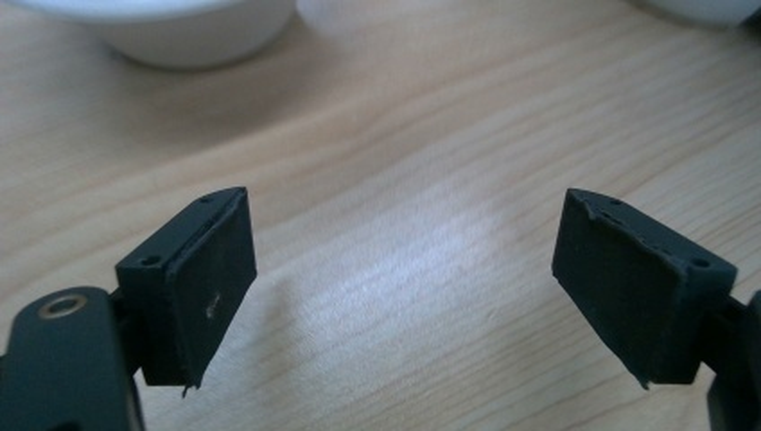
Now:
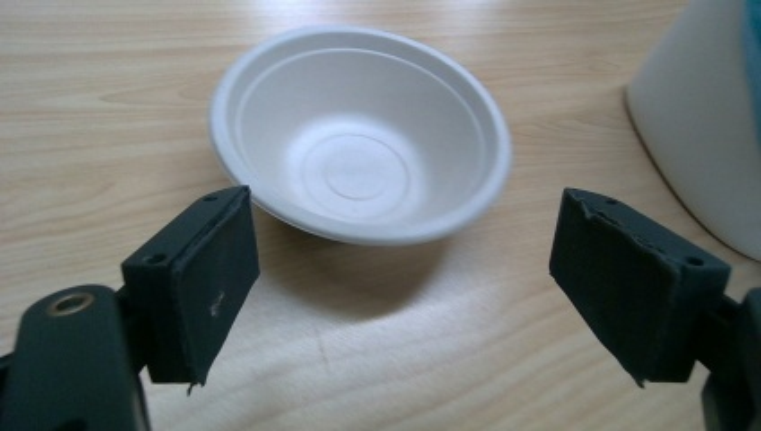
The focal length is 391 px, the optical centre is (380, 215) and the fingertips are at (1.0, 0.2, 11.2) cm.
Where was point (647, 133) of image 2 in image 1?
out of view
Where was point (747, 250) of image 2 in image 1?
[703, 15]
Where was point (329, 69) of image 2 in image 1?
out of view
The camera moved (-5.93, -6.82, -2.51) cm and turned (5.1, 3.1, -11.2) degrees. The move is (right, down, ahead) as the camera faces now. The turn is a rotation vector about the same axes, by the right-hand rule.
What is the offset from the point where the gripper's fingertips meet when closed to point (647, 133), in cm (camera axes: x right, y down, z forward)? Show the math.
Match in image 1: out of view, so can't triangulate
Estimated depth: about 26.7 cm
Right of the camera: about 18.4 cm
Down from the camera: about -5.7 cm
From the fingertips = (right, down, depth) - fingertips = (18.4, -5.7, 26.7) - (1.0, 0.2, 11.2) = (17.4, -5.9, 15.5) cm
Between the fingers? no
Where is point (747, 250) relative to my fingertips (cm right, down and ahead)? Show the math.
Match in image 1: (703, 15)
Lens distortion: small
With the camera's turn undone = (703, 15) rotated by (-5.1, -3.1, 11.2) degrees = (686, 123)
Disparity in y = 123 - 250 = -127 px
Pixels from centre = 123 - 215 = -92 px
Depth = (focal length * move down - pixels from centre * move ahead) / disparity = (391 * (-6.82) - (-92) * (-2.51)) / (-127) = (-2666.62 - 230.92) / (-127) = -2897.54 / (-127) = 22.8 cm
Right of the camera: about 21.6 cm
Down from the camera: about 2.0 cm
From the fingertips = (right, down, depth) - fingertips = (21.6, 2.0, 22.8) - (1.0, 0.2, 11.2) = (20.6, 1.8, 11.6) cm
Between the fingers? no
